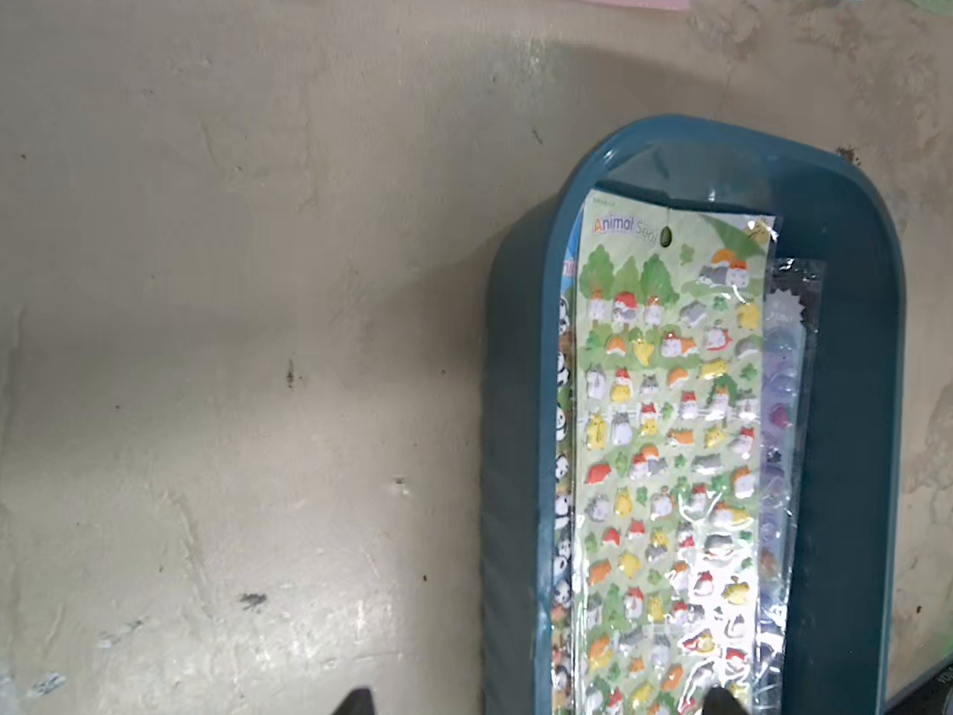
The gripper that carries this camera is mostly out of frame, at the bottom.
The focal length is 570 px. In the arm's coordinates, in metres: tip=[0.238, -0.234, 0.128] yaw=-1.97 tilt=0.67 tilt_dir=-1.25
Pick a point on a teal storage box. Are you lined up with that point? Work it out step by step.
Teal storage box: at (674, 161)
Spot straight below the gripper: (375, 535)
Gap right in the picture ≈ 0.084 m
Gap up in the picture ≈ 0.114 m
Picture right, in the arm's axes = (cos(yaw), sin(yaw)) = (cos(-1.97), sin(-1.97)) = (-0.389, -0.921)
Picture up, in the arm's axes = (-sin(yaw), cos(yaw)) = (0.921, -0.389)
Move = gap right × picture right + gap up × picture up = 0.084 × (-0.389, -0.921) + 0.114 × (0.921, -0.389) = (0.072, -0.122) m
Target = tip + move = (0.238, -0.234) + (0.072, -0.122) = (0.310, -0.356) m
Length of the move = √(0.072² + (-0.122)²) = 0.142 m
Lined up (within 0.02 m)? 0.142 ≥ 0.02, so no
